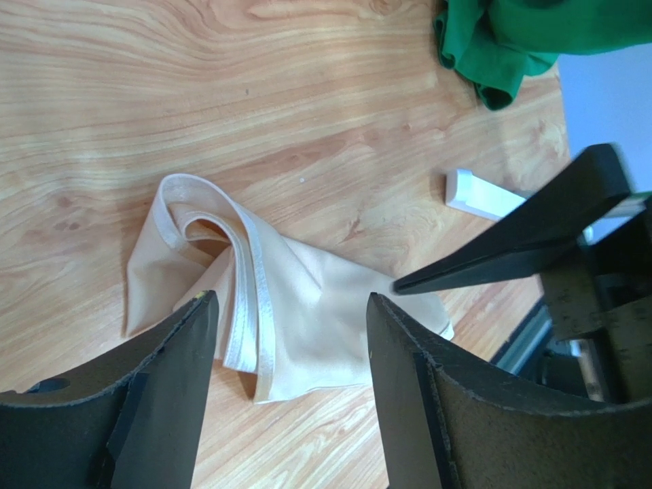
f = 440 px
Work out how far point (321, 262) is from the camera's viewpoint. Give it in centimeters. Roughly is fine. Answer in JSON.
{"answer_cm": 29}

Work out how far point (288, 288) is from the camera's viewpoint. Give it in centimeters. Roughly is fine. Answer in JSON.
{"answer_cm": 25}

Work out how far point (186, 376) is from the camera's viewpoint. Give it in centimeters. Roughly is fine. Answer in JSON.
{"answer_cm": 10}

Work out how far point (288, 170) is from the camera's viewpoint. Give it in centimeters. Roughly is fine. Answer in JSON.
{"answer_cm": 28}

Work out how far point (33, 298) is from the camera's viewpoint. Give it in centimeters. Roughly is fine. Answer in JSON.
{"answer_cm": 18}

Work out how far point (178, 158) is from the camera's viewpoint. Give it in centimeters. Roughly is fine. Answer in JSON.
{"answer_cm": 23}

